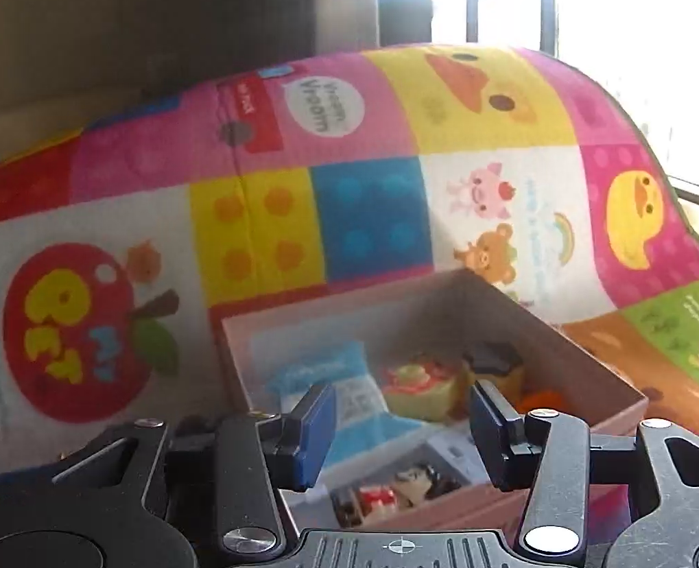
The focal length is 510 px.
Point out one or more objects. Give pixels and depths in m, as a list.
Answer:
- small cake toy (419, 398): 0.317 m
- pink box (577, 363): 0.286 m
- blue packet (351, 363): 0.329 m

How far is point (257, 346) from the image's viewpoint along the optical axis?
0.347 meters

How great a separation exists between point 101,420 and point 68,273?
0.110 metres

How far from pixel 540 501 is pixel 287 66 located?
502 mm

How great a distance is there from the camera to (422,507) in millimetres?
194

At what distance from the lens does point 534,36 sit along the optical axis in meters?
2.410

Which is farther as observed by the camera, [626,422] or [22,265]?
[22,265]

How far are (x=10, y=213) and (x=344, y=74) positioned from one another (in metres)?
0.329

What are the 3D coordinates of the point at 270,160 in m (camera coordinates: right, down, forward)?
(-0.064, -0.099, 0.401)

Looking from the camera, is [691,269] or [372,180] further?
[691,269]

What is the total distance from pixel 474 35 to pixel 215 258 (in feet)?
10.057

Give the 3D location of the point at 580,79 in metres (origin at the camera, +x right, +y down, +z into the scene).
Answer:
(0.275, -0.247, 0.539)

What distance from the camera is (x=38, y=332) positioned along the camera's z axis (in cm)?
32.8

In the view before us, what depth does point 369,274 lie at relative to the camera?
0.421m

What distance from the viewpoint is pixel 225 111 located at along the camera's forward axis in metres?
0.416

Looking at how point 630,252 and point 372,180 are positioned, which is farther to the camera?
point 630,252

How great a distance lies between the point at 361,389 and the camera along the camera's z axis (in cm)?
30.1

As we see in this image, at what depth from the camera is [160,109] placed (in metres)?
0.425
